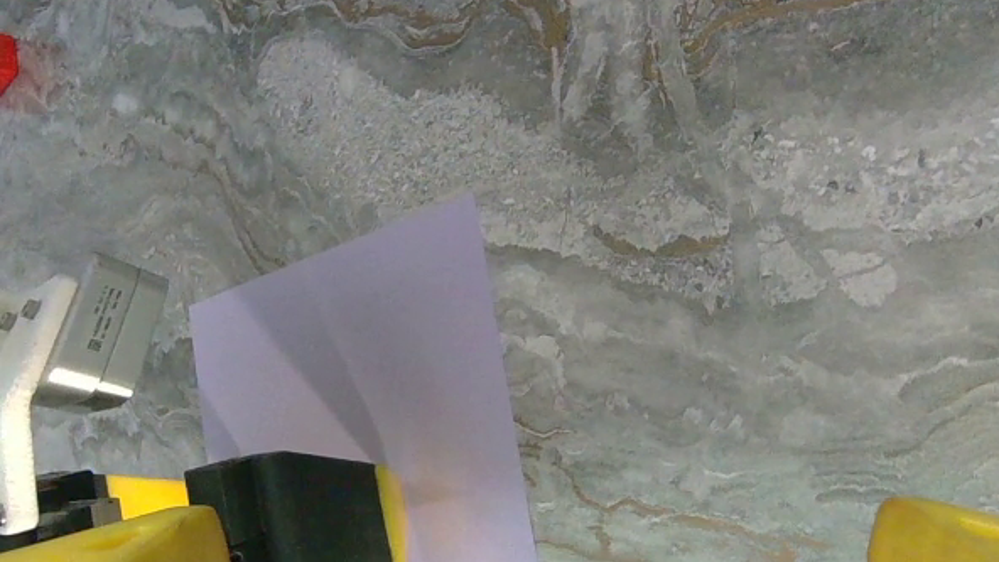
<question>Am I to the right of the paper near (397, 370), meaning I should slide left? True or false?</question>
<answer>true</answer>
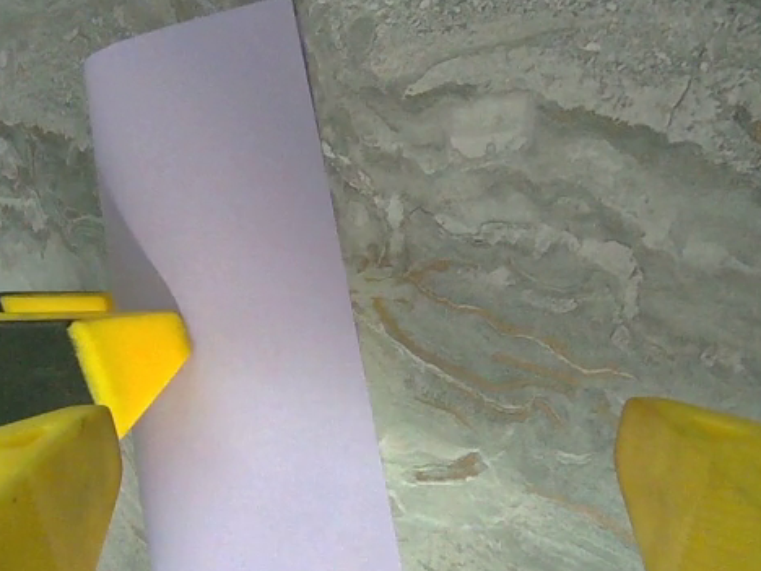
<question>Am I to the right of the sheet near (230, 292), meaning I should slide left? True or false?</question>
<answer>true</answer>
